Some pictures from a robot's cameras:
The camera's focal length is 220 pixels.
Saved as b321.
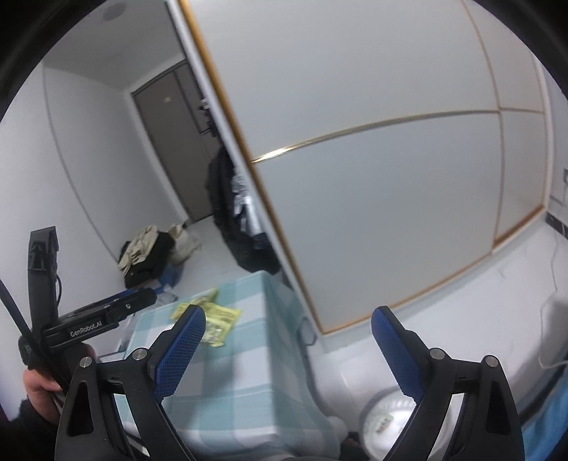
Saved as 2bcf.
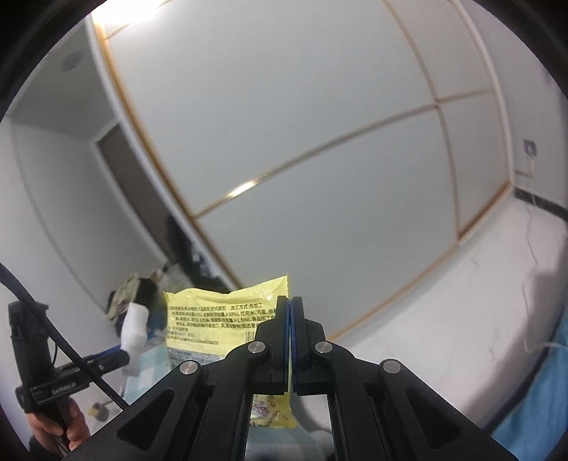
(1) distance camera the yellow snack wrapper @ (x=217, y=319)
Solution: 5.6 inches.
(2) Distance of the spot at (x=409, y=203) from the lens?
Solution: 21.1 inches.
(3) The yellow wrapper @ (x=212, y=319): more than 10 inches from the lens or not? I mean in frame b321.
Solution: Yes.
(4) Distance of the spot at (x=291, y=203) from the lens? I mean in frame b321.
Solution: 16.8 inches.
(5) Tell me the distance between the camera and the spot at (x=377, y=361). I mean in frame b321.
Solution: 24.7 inches.
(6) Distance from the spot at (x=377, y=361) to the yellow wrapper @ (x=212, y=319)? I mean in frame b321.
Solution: 21.8 inches.
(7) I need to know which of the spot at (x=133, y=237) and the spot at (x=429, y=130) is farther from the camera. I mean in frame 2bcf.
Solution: The spot at (x=133, y=237).
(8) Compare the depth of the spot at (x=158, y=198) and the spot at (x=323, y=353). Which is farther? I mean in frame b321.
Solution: The spot at (x=158, y=198).
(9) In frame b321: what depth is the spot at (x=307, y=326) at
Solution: 27.1 inches.
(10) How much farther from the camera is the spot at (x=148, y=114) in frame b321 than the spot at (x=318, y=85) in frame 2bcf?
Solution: 59.4 inches.
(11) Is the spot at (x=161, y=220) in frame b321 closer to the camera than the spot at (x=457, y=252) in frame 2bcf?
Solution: No.
